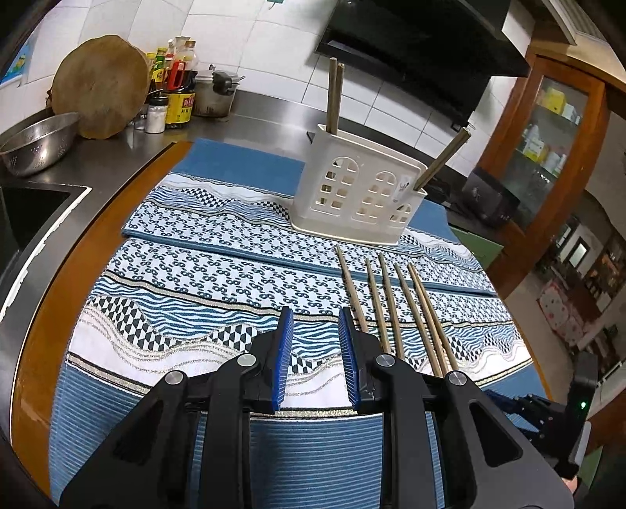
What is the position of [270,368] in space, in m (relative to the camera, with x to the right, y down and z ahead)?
(-0.016, 0.039, 0.075)

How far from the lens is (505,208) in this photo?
36.83 inches

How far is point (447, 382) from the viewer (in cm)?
6.2

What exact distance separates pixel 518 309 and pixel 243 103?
2.191m

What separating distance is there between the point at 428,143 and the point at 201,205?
1.289m

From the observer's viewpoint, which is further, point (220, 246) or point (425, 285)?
point (425, 285)

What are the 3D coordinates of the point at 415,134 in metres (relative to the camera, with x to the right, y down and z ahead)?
(0.539, -0.644, 1.119)

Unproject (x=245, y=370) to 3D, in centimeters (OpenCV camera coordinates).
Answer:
(-2.3, 3.9, 7.1)

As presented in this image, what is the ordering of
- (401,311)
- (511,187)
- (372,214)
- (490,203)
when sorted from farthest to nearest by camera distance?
(511,187) → (490,203) → (372,214) → (401,311)

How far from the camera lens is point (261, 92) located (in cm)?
89.1

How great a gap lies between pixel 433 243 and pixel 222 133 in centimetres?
67.2

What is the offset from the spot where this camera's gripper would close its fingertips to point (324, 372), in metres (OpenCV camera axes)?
(0.008, 0.072, 0.066)

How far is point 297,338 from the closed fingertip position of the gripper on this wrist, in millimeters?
99

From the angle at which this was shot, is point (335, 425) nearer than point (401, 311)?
Yes

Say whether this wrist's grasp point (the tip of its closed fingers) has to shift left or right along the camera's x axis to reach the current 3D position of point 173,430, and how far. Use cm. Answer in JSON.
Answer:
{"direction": "left", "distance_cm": 3.6}

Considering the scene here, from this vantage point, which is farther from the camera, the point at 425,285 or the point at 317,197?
the point at 425,285

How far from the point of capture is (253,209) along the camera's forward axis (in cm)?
34.5

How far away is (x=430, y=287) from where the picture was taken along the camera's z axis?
0.352 m

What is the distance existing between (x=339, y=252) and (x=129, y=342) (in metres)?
0.272

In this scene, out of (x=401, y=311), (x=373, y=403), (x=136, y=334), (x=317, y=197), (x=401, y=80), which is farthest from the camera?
(x=401, y=80)

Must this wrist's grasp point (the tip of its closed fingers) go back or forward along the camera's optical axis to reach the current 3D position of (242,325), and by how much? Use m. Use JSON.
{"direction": "forward", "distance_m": 0.073}

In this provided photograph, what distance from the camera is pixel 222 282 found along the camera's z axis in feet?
0.762

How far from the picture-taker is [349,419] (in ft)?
0.552

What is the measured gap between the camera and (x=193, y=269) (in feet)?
0.756

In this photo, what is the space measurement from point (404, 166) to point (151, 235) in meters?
0.330

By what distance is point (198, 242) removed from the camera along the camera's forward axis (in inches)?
9.96

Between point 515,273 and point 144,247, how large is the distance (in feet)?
5.154
